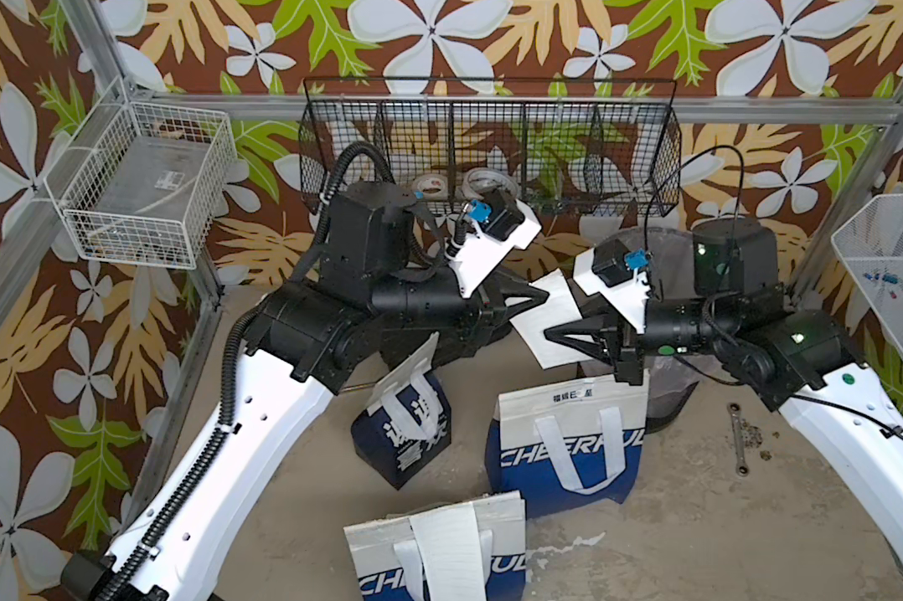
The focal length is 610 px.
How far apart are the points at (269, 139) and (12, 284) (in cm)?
45.6
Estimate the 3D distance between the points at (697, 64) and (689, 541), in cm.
71.2
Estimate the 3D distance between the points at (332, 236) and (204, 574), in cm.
26.1
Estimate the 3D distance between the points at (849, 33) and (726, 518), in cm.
73.4
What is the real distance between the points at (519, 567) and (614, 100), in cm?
70.1
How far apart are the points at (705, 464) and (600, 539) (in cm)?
22.3
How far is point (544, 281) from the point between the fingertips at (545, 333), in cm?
7.5
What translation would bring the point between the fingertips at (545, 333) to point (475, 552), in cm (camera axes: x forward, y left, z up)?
2.1, 7.5, -24.1
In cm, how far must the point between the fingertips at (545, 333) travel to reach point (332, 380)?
26.4
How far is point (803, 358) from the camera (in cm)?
49.4
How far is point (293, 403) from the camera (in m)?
0.45
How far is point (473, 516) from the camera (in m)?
0.67
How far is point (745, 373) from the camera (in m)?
0.52
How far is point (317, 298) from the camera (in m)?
0.48
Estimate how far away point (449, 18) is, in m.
0.86
